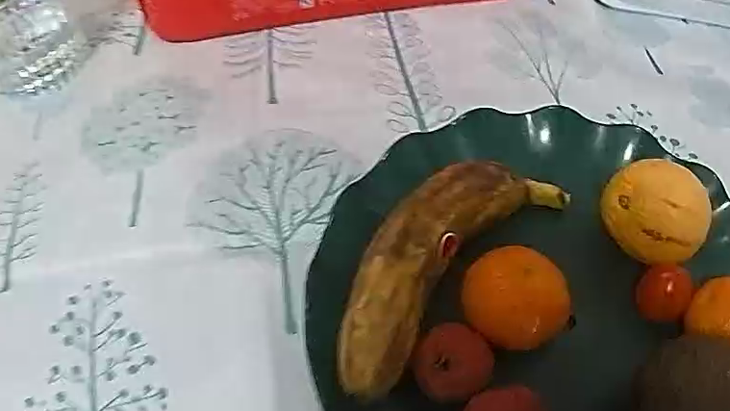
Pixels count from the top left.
The small orange fruit @ x=516, y=301 measures 44 millimeters across.
